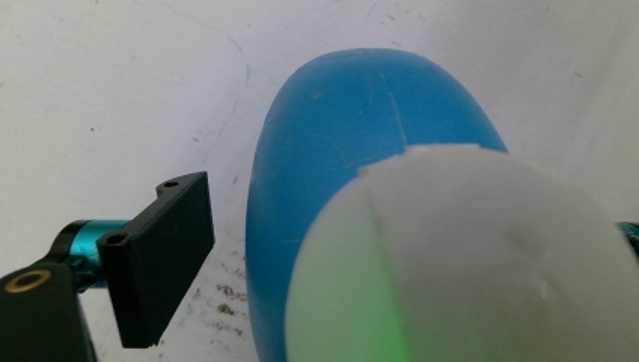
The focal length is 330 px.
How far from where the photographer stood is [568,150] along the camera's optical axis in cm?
22.1

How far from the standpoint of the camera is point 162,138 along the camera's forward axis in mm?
221

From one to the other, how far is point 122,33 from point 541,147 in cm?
30.1

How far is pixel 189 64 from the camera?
0.745 ft

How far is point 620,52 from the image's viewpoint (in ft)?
0.76

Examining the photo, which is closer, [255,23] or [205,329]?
[205,329]

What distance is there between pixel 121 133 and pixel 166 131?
0.101 feet

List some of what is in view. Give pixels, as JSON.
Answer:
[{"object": "white cap", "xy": [466, 264]}]

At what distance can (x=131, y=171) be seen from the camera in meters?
0.22

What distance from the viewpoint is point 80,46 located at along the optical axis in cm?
22.7

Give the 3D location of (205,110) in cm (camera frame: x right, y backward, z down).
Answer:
(-7.8, -22.3, -4.8)

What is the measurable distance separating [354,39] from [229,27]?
89mm

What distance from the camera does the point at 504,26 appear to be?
0.760 feet

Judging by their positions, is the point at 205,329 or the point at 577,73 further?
the point at 577,73

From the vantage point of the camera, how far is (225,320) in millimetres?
208

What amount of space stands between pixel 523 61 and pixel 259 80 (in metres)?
0.19

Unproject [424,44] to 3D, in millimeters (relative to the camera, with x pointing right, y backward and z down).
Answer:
(74, -230, -96)
